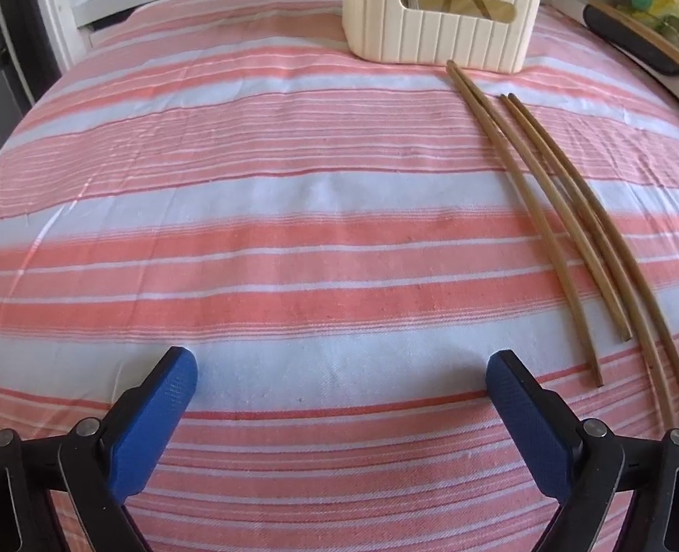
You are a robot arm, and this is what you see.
the spot at pixel (x=153, y=409) z-depth: 0.08 meters.
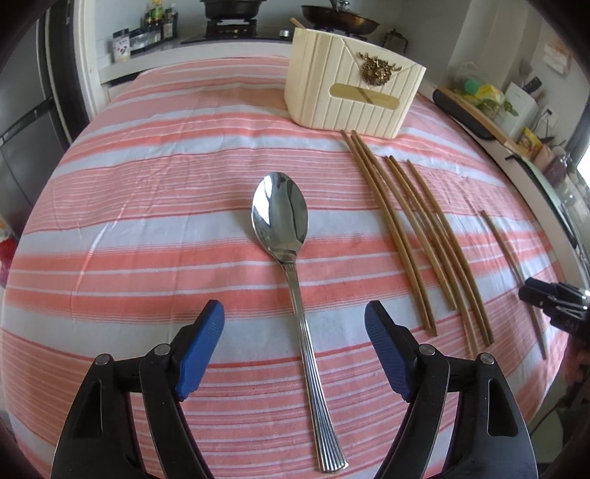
the spot at pixel (x=177, y=173) z-depth: 0.18 meters.
